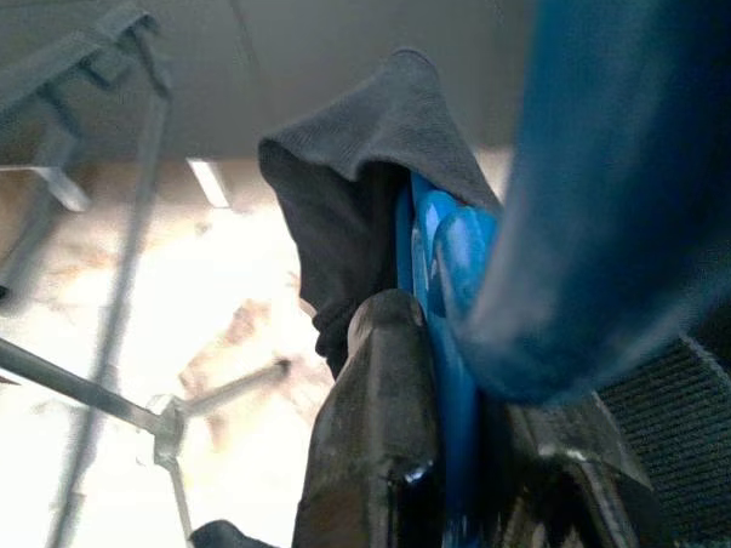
Which is nearer in depth, the spot at (x=639, y=232) or the spot at (x=283, y=407)?
Answer:
the spot at (x=639, y=232)
Please tell me the depth of the spot at (x=576, y=327) as seen from the camera. Give it in mm. Roughly is fine.
Answer:
72 millimeters
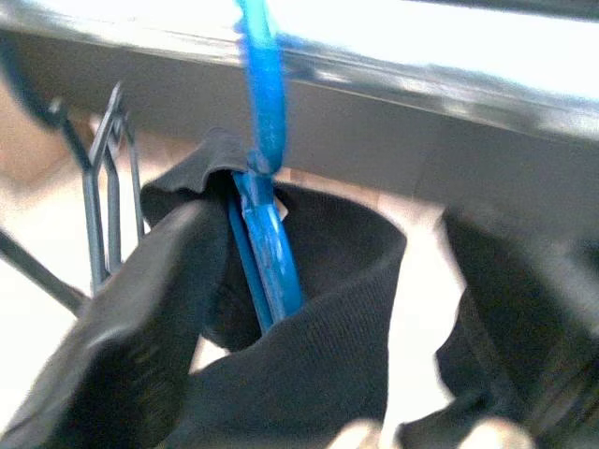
Which is nearer in depth, the spot at (x=20, y=179) or the spot at (x=364, y=370)?
Answer:
the spot at (x=364, y=370)
Please tell me the depth of the spot at (x=280, y=383) as seen from the camera. Give it in mm. Roughly is fine.
Answer:
88 millimeters
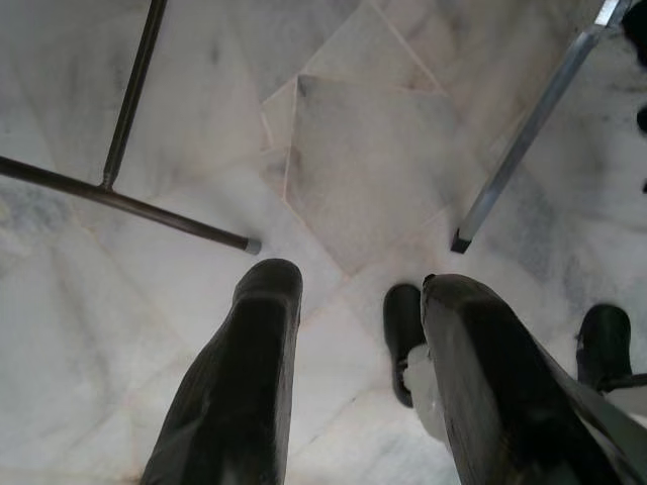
Please tell me the depth of the pale tiled floor @ (x=363, y=153) as seen from the camera. Give it in mm. Roughly is fine.
Answer:
676 millimeters
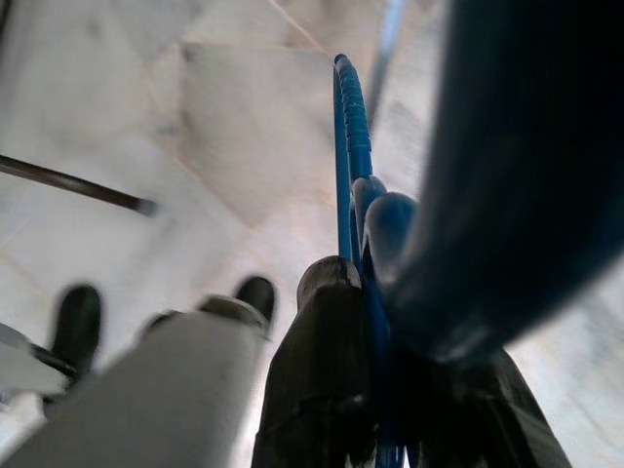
Please tell me the depth of the spot at (x=565, y=416) as seen from the camera. Give it in mm. Roughly is fine.
Answer:
635 millimeters
